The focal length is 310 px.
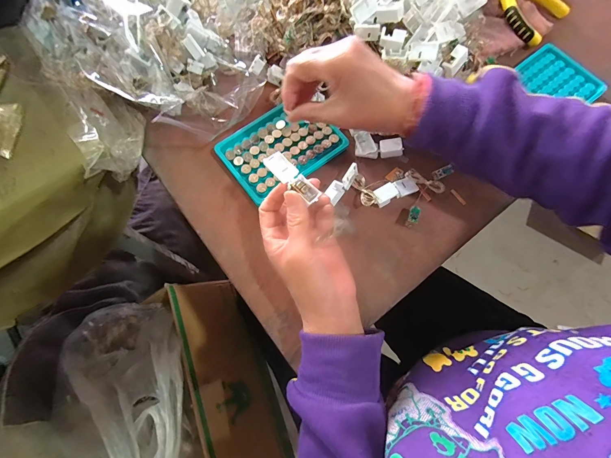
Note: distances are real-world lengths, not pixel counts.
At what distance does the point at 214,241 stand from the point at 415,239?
22.0 centimetres

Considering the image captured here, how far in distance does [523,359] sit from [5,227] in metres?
0.495

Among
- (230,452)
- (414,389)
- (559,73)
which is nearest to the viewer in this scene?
(414,389)

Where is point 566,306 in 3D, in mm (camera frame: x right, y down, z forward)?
(875, 259, 1047)

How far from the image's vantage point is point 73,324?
2.130ft

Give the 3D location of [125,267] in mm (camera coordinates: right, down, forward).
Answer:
(-421, 89, 727)

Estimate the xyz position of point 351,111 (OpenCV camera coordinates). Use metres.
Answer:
(0.039, -0.101, 0.268)

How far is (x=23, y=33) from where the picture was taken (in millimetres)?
394

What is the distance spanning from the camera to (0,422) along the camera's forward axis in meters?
0.530

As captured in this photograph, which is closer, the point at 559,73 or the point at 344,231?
the point at 344,231

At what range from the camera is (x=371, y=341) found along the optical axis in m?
0.267

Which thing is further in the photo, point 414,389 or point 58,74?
point 58,74

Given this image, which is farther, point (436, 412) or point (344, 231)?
point (344, 231)

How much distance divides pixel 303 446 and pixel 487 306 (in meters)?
0.399

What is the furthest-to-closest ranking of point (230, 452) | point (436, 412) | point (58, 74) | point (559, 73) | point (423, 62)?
point (230, 452), point (559, 73), point (58, 74), point (423, 62), point (436, 412)

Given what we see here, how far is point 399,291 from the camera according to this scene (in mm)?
323

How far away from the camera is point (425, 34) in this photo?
13.24 inches

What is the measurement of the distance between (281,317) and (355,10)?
332 millimetres

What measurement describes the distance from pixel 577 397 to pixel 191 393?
1.594ft

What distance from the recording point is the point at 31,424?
0.565 m

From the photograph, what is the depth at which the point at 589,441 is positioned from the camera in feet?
0.590

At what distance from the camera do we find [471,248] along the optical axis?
108.8 cm

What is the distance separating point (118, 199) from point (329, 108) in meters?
0.339
